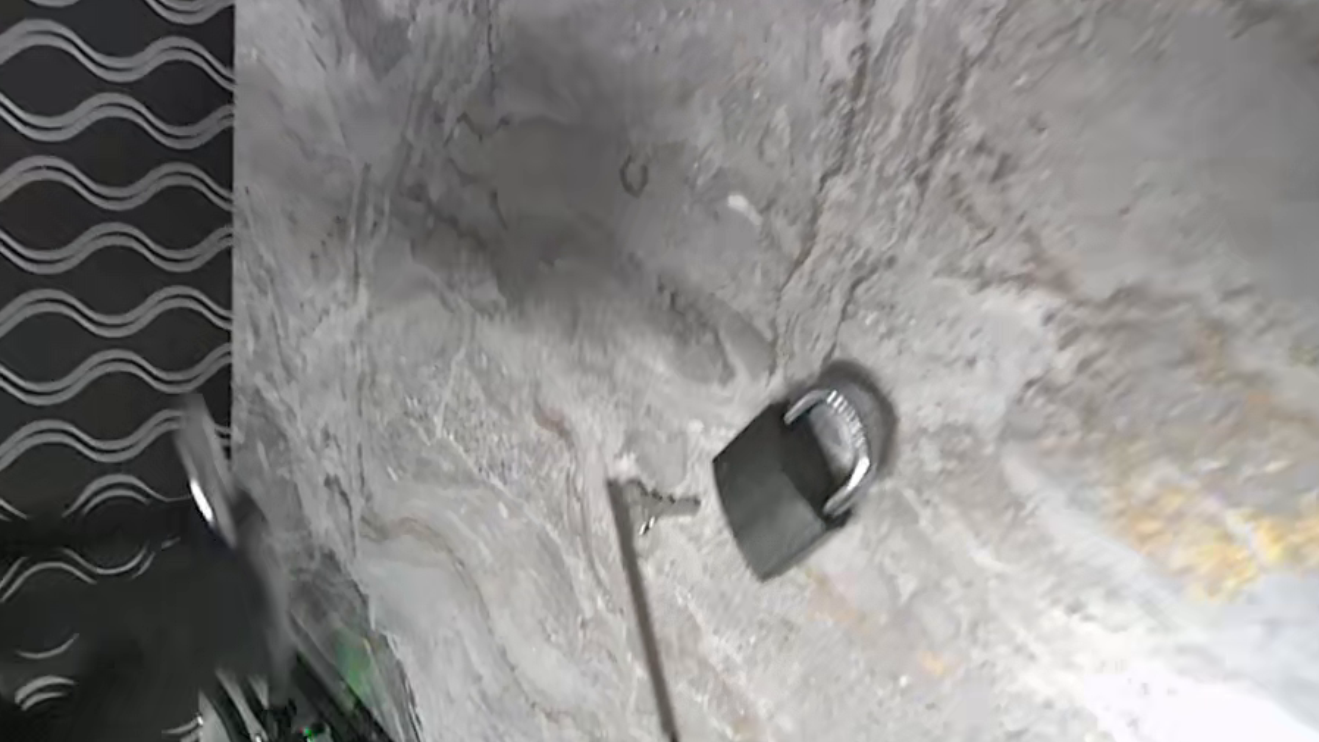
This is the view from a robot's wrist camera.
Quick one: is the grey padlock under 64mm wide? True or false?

True.

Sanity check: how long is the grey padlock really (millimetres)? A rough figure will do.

50

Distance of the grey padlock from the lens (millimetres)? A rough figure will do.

232

